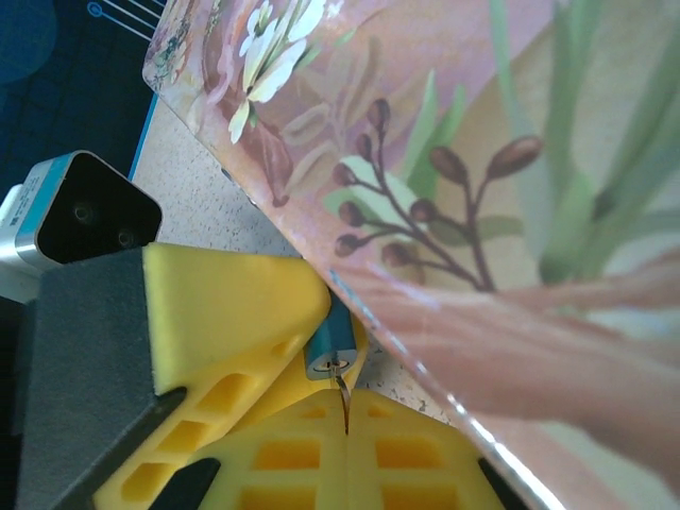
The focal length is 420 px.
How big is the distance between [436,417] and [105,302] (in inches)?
3.90

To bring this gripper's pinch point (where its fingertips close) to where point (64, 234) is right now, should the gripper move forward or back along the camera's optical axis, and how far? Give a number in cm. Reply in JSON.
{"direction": "forward", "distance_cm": 3.5}

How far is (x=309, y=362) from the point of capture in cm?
9.8

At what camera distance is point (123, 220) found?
0.15 meters

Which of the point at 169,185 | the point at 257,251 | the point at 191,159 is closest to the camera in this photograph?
the point at 257,251

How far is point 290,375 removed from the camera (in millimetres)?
112

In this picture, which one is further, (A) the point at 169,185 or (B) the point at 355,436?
(A) the point at 169,185

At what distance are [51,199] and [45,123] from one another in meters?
0.54

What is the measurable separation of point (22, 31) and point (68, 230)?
0.57 meters

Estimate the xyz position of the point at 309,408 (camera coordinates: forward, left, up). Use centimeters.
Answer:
(8.2, 0.6, -3.0)

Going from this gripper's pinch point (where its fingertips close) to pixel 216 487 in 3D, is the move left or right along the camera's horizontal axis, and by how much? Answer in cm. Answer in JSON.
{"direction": "left", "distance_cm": 1.9}

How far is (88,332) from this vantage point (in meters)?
0.08

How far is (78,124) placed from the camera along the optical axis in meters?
0.56

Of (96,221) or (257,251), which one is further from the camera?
(257,251)

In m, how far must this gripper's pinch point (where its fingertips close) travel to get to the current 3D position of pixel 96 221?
0.11

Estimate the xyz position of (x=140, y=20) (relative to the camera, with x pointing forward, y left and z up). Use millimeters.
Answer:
(592, 289, 343)

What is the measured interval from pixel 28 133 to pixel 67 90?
0.08m

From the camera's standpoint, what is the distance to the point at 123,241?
0.15 m

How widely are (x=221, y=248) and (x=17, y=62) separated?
18.43 inches

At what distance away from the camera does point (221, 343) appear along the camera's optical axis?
7.3 cm

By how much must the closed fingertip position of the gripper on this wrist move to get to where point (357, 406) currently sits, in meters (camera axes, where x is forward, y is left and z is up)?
(-0.011, -0.002, 0.006)

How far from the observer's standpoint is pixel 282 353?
3.36 inches

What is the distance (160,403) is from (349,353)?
1.70 inches

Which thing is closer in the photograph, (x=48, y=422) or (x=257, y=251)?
(x=48, y=422)

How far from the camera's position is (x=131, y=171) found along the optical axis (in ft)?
1.96

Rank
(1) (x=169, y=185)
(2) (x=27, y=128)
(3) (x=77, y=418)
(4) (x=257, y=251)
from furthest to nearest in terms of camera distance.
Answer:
(2) (x=27, y=128) → (1) (x=169, y=185) → (4) (x=257, y=251) → (3) (x=77, y=418)

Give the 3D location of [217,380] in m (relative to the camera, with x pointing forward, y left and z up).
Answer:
(0.075, 0.022, -0.022)
